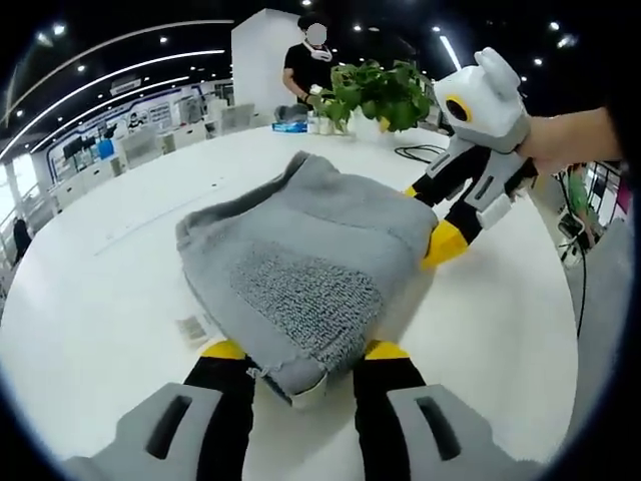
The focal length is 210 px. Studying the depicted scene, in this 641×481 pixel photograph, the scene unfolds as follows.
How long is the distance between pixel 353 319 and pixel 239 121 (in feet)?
9.297

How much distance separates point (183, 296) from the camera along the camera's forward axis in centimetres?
15.1

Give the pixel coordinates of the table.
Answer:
(90, 271)

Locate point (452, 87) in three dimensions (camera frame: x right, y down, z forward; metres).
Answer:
(0.112, -0.125, 0.107)

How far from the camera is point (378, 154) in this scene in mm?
489

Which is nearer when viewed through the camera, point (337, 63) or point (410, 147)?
point (410, 147)

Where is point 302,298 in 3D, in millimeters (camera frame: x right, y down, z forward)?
(-5, 25, 96)

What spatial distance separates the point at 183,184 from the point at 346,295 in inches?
15.55

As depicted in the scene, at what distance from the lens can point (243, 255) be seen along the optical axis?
0.124 meters

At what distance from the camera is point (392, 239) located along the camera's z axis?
0.423 ft

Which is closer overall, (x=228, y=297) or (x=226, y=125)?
(x=228, y=297)

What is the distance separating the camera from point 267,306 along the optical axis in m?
0.093

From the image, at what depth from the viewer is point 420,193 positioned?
0.650 ft

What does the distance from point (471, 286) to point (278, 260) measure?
0.176 meters

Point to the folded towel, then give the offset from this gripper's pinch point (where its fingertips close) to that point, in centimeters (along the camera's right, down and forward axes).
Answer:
(300,251), offset (-0.5, -4.6, 0.1)

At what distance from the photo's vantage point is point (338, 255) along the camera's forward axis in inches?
4.72

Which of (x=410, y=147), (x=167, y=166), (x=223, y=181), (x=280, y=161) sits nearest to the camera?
(x=223, y=181)

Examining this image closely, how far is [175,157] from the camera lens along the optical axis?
56.8 centimetres

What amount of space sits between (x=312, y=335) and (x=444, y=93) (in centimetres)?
20.0
